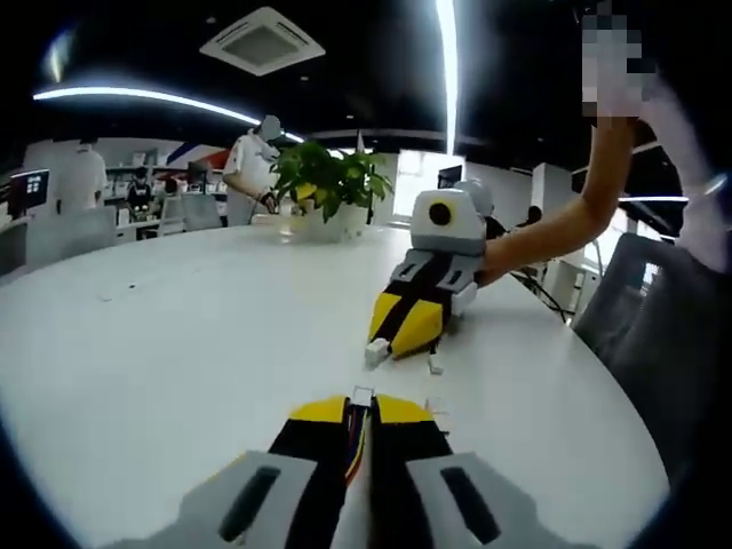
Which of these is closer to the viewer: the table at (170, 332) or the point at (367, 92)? the table at (170, 332)
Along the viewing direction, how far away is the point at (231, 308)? 21.8 cm
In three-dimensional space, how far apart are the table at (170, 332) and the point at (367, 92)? 428.1 cm
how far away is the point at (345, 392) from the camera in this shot 13.1 cm
